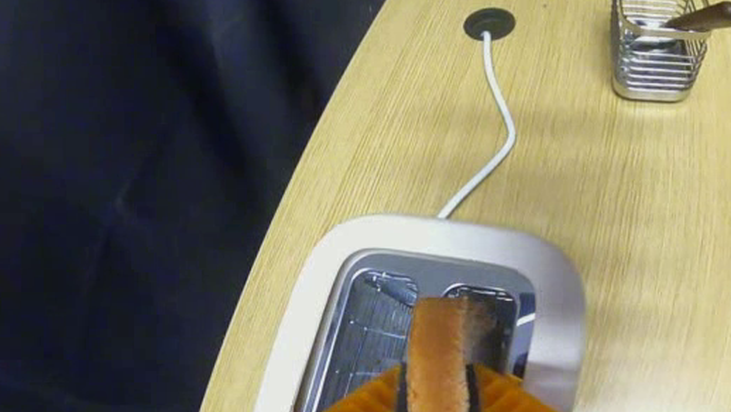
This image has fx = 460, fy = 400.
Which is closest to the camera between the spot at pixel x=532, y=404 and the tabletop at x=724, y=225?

The spot at pixel x=532, y=404.

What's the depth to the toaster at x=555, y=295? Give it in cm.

I'd estimate 15.0 cm.

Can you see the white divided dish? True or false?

false

